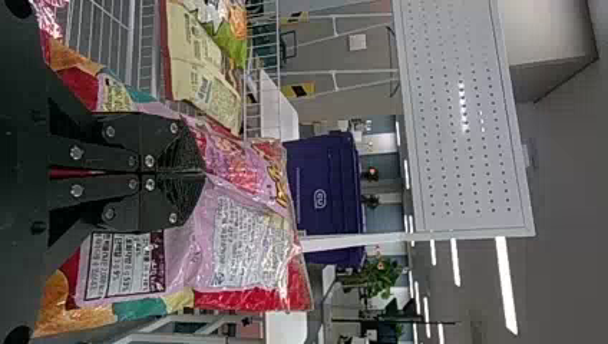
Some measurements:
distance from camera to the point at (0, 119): 8.5 cm
